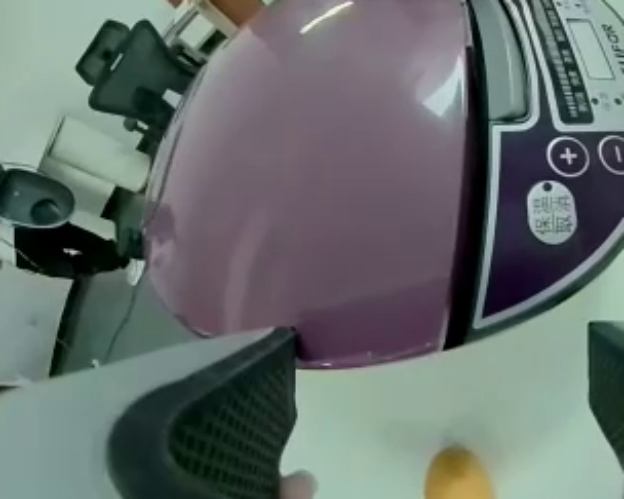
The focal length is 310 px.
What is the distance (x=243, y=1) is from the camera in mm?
1936

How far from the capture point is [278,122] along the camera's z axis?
10.2 cm

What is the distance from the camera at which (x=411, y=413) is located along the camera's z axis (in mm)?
319

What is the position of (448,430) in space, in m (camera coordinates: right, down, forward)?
(0.124, 0.195, 0.290)

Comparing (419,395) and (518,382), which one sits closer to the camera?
(518,382)

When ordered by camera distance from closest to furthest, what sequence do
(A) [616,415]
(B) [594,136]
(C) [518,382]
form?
(A) [616,415]
(B) [594,136]
(C) [518,382]

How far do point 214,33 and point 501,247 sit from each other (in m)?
2.351

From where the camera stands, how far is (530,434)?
235mm

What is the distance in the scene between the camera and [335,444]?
0.380m

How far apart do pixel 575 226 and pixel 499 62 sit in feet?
0.243

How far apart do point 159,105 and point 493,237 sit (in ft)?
6.992

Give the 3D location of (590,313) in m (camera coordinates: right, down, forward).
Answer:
(0.243, 0.075, 0.210)

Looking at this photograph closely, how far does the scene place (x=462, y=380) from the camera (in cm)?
28.7

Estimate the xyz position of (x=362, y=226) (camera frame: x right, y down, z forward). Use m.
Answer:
(0.014, -0.006, 0.087)

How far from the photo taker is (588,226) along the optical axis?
0.075m

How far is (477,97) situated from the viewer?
0.312ft

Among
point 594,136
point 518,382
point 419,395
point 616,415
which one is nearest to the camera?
point 616,415

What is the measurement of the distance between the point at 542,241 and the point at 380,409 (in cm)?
32.1

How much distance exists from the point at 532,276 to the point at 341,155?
0.242ft

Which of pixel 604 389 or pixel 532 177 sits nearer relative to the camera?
pixel 604 389

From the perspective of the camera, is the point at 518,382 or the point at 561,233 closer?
the point at 561,233

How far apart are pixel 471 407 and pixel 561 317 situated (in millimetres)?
129

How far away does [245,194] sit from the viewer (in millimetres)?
110
